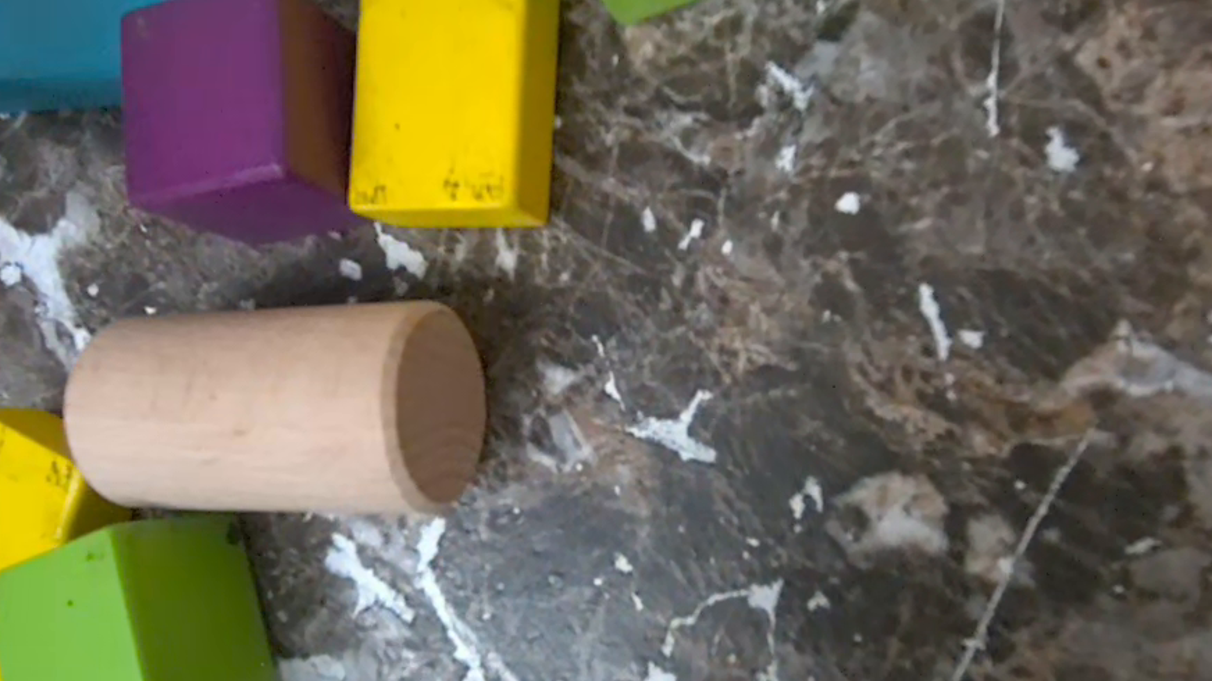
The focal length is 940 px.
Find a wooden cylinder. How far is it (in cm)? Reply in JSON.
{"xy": [321, 407], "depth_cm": 13.3}
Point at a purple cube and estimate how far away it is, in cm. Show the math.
Pixel: (238, 66)
Opposite edges: (124, 111), (351, 106)
Size in pixels = √((351 − 124)² + (111 − 106)²) = 227 px
True size ≈ 3.4 cm
Distance from the camera = focal length × true size / size in pixels = 940 × 3.4 / 227 = 14.1 cm
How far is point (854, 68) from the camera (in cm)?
14.1
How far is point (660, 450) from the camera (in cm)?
14.9
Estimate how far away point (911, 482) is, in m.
0.137
